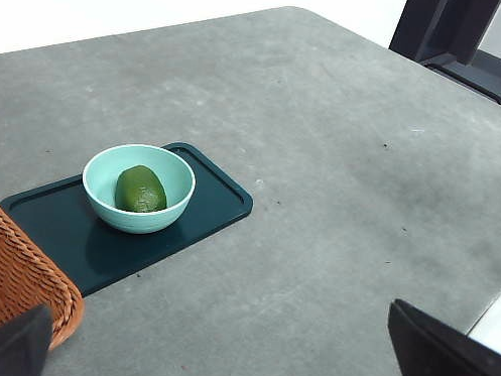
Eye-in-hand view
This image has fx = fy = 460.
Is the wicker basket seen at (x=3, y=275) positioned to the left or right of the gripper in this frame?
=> Left
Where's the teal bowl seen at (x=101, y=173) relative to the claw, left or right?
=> Left
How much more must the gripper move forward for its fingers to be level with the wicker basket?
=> Roughly 26.4 centimeters
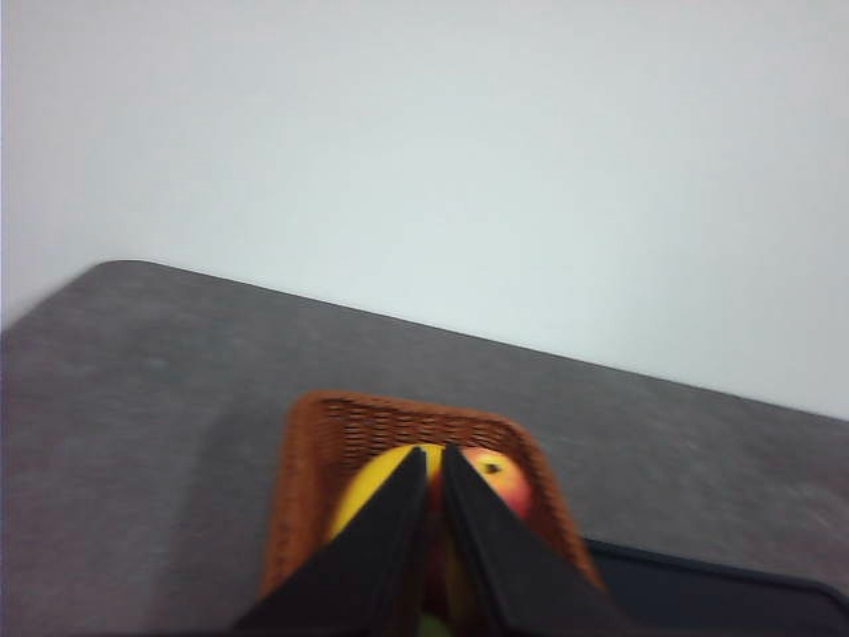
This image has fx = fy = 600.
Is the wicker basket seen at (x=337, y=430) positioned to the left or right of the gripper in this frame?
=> Left
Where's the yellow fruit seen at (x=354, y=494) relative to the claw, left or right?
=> Left
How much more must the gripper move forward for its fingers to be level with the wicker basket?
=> Roughly 30.4 centimeters
